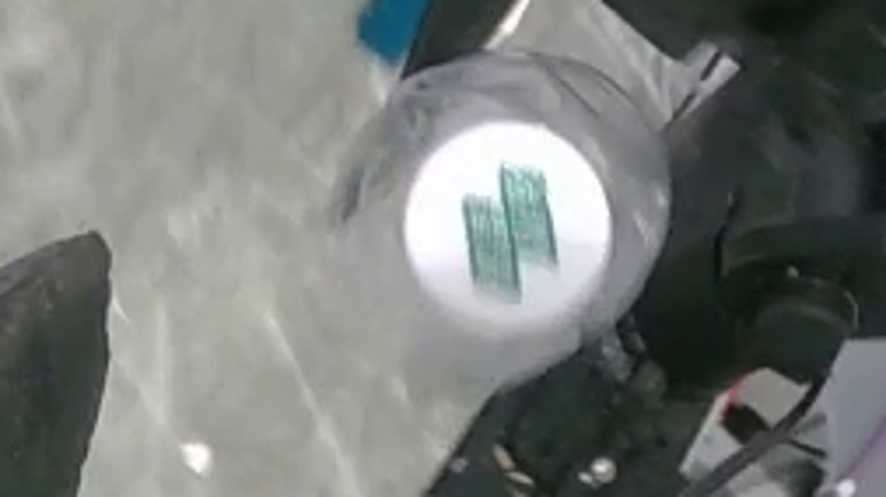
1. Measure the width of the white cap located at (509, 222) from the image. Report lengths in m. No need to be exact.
around 0.03 m
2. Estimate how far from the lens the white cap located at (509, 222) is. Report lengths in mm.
around 190 mm
